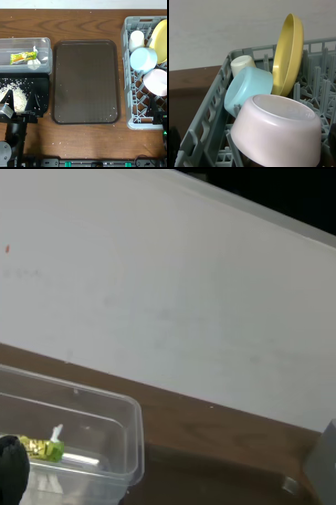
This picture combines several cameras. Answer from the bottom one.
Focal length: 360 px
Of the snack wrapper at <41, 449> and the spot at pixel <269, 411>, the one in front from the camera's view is the snack wrapper at <41, 449>.
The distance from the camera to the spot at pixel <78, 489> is 30.8 cm.
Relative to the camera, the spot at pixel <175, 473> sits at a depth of 49.4 cm.
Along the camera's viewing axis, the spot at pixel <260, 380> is 70.9 cm out.
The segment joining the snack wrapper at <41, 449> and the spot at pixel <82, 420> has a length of 6.5 cm.
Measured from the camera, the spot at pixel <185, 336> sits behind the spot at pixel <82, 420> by 22.5 cm.
